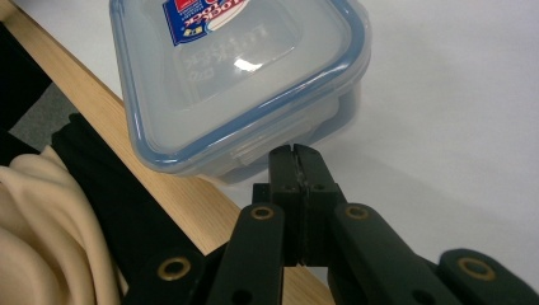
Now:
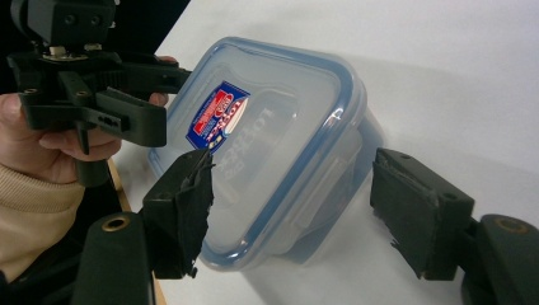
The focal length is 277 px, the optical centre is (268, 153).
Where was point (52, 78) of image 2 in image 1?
out of view
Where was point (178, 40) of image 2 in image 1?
out of view
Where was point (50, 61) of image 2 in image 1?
out of view
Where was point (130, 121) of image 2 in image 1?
moved
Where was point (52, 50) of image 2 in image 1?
out of view
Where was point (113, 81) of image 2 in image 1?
out of view
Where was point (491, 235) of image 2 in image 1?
on the gripper
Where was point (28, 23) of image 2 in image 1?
out of view
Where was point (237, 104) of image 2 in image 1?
moved
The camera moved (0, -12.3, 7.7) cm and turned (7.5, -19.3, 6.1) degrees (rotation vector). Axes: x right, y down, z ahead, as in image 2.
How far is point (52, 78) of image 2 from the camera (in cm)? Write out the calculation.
Match in image 1: out of view, so can't triangulate
Depth by eye ~ 17.7 cm
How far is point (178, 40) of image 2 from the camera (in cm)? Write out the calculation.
Match in image 1: out of view, so can't triangulate
Depth by eye ~ 37.5 cm
